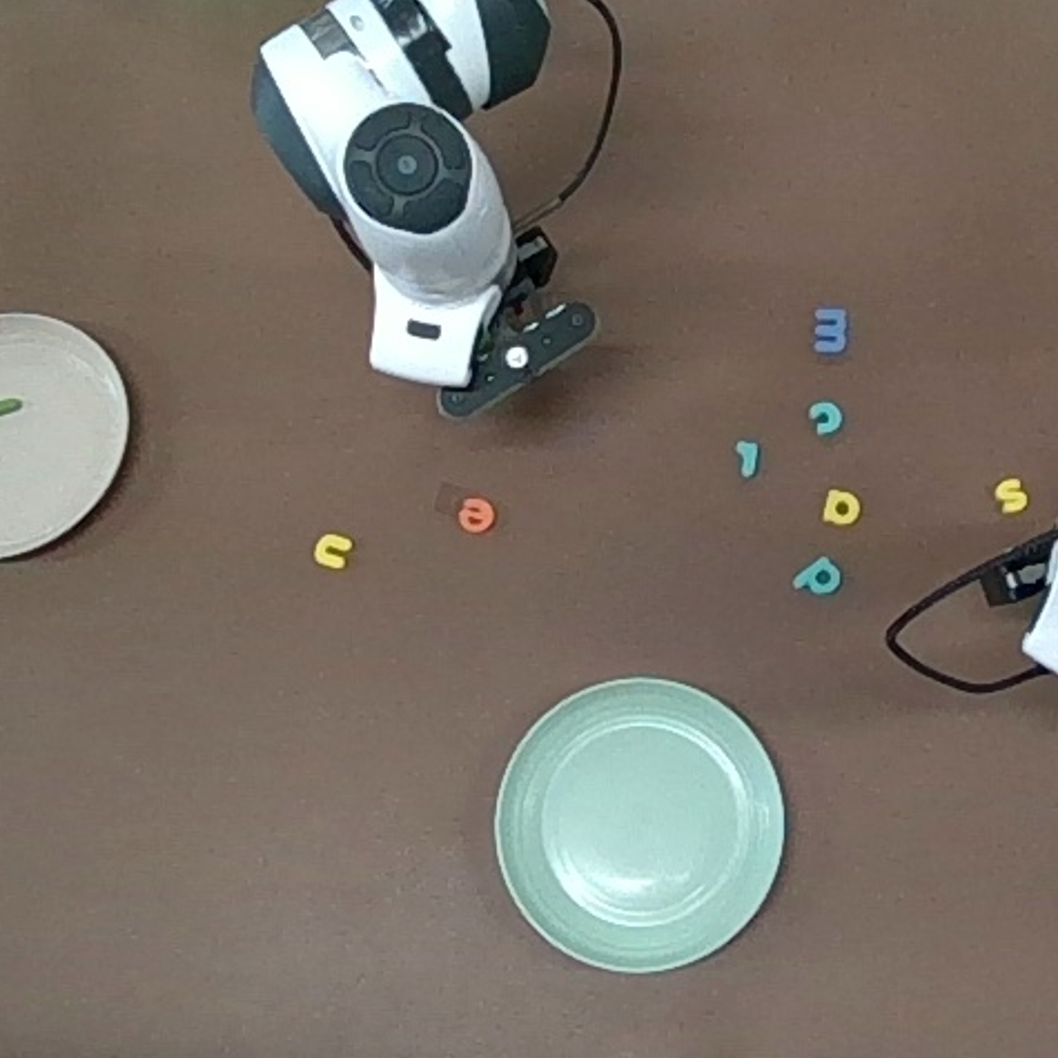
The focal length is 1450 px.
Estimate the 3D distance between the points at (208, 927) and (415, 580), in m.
0.281
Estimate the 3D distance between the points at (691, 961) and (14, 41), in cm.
94.2
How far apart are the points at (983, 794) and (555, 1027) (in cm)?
34.0
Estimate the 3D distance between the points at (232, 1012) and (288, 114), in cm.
60.1
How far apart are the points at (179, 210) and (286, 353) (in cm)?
16.0
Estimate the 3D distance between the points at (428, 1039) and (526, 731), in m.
0.215
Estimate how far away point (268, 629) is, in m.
1.078
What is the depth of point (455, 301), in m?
0.914
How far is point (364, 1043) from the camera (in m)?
0.986
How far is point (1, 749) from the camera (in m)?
1.048
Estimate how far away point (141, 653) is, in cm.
107.1
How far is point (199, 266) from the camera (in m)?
1.173
